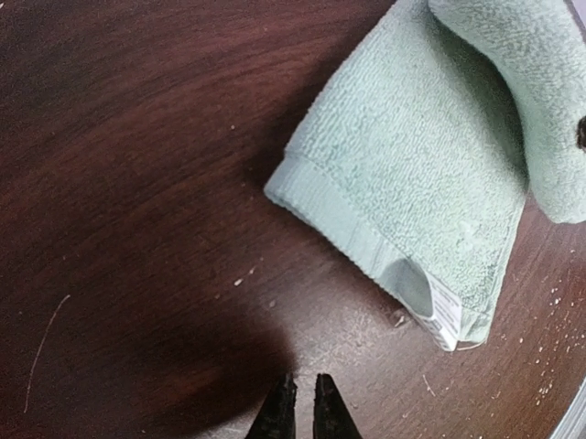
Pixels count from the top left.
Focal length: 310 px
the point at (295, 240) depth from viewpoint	0.11 meters.
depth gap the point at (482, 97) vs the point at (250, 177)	0.03 meters.
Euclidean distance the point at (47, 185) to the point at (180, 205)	0.05 meters.
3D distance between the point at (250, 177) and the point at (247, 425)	0.09 meters.
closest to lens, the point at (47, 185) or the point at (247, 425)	The point at (47, 185).
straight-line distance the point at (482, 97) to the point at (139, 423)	0.21 meters.
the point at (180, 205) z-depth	0.09 meters.
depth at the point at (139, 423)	0.08 meters.
